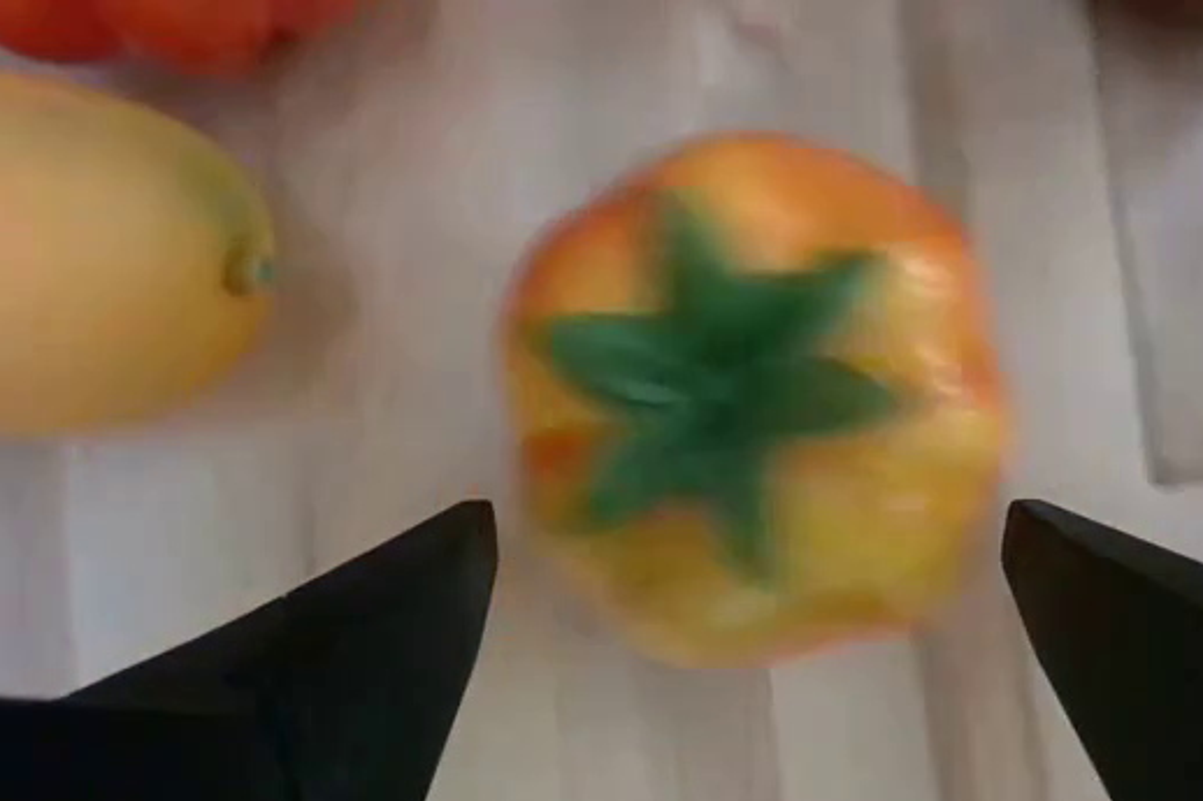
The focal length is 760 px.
Horizontally in the image, the lemon is, relative to the orange-yellow tomato located at (x=746, y=395), to the left.
Vertical direction in the photo, the lemon to the orange-yellow tomato located at (x=746, y=395): down.
